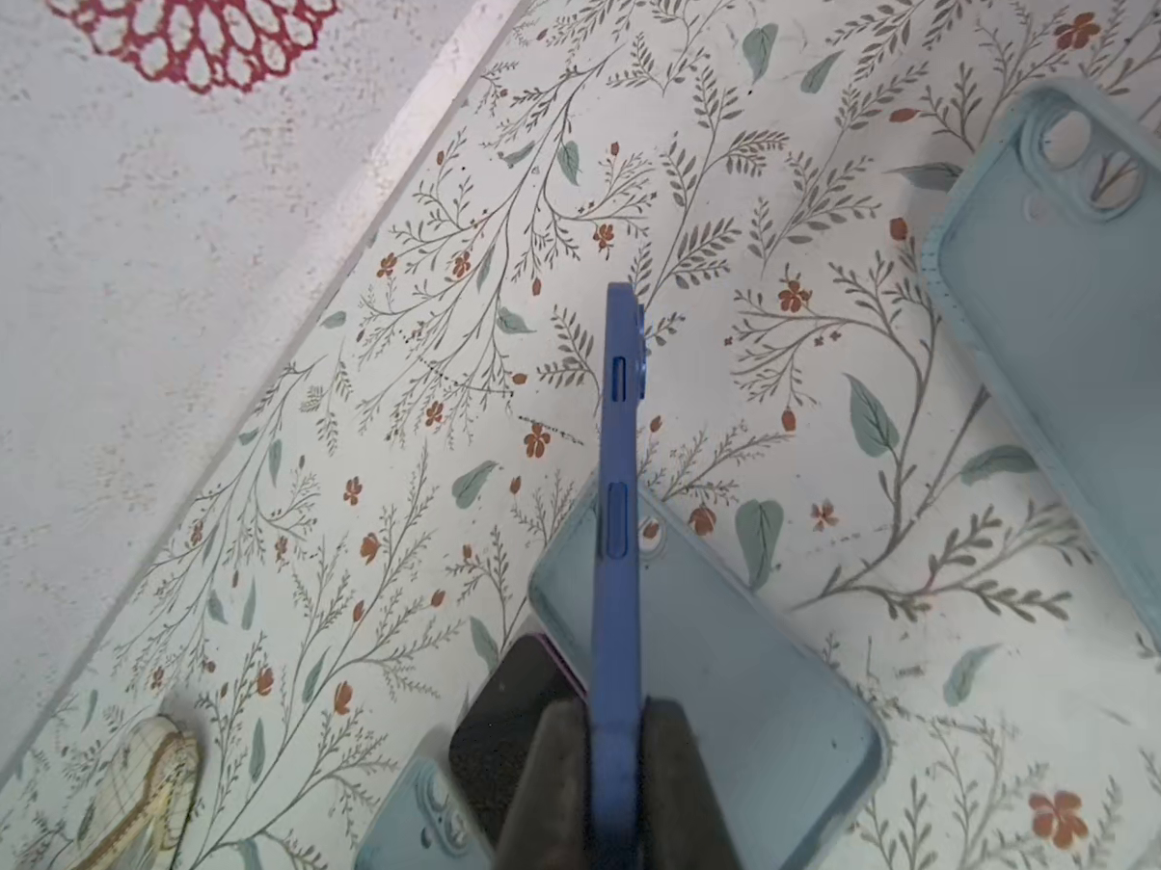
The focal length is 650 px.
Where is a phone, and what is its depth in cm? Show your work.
Location: (490, 741)
Endpoints: (466, 803), (552, 652)
Size in pixels = sqrt((552 - 466)**2 + (803 - 652)**2) = 174 px
Real size ~ 7.1 cm
Distance from the camera = focal length * real size / size in pixels = 650 * 7.1 / 174 = 26.5 cm
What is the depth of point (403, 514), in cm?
36.8
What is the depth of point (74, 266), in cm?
42.2
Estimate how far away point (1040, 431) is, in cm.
18.4
